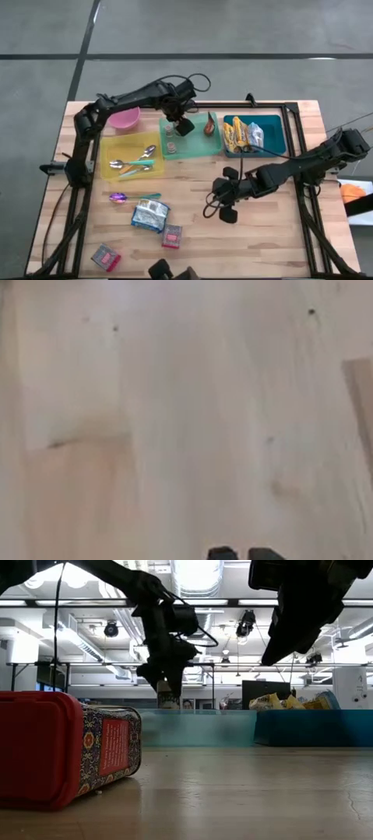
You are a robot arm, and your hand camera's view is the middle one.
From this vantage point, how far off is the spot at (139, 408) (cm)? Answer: approximately 23.4 cm
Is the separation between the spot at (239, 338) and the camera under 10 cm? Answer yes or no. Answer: no
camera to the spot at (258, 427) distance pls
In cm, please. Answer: approximately 22.4 cm
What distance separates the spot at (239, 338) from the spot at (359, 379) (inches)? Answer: approximately 2.0 in
